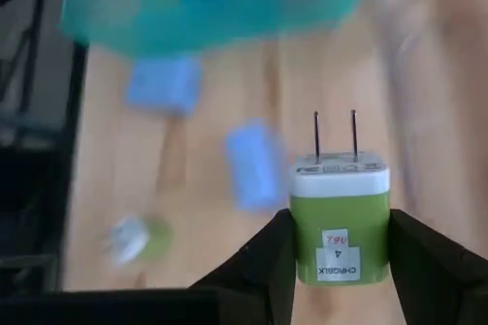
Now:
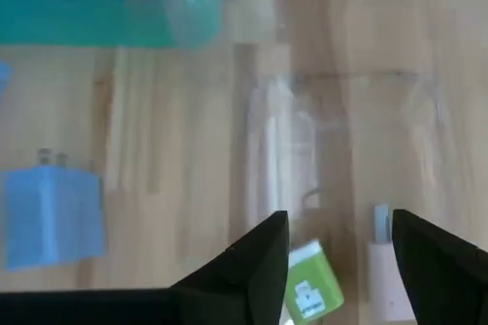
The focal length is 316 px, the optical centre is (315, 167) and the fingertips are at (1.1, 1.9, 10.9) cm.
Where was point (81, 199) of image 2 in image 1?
[272, 156]
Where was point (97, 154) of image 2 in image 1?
[273, 126]
